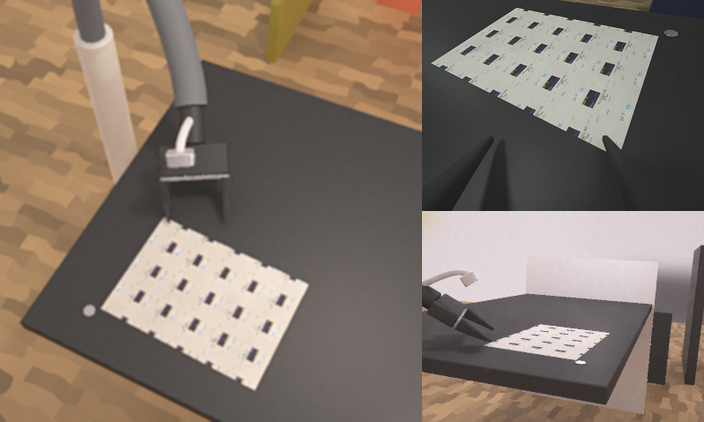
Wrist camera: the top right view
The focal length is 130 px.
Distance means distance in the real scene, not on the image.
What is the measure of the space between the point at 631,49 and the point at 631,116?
11.6 cm

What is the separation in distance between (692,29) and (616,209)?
0.291 m

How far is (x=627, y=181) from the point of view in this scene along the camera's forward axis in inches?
3.06

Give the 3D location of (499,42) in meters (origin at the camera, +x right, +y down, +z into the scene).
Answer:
(-0.111, -0.110, 0.232)

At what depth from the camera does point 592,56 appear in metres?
0.197

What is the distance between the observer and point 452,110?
0.158 meters

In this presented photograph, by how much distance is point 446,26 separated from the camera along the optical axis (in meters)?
0.277

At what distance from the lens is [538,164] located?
0.393 ft

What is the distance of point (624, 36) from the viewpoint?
21.9cm

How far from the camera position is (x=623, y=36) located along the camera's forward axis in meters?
0.218

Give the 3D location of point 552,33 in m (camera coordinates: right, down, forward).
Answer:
(-0.019, -0.126, 0.236)

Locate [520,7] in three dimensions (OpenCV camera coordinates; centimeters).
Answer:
(-9.6, -22.4, 30.5)

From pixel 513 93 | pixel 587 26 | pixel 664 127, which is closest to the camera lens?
pixel 664 127

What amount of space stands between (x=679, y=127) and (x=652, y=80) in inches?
2.42

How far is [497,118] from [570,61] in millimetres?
124

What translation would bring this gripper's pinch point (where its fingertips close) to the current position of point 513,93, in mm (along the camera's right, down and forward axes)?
(-47, -46, 43)

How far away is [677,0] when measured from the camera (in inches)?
44.30

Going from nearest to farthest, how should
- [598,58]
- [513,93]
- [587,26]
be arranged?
[513,93] < [598,58] < [587,26]

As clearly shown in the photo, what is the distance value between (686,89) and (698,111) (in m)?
0.029

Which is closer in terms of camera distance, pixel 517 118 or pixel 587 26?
pixel 517 118

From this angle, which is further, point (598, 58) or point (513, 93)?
point (598, 58)

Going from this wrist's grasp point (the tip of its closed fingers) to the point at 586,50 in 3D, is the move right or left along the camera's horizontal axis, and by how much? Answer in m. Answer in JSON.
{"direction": "right", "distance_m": 0.051}

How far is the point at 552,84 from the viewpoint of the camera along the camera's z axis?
6.74 inches

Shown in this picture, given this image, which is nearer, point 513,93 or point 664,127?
point 664,127

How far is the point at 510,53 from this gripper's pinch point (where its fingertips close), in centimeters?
16.0

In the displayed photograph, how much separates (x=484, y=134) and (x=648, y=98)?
0.183 meters
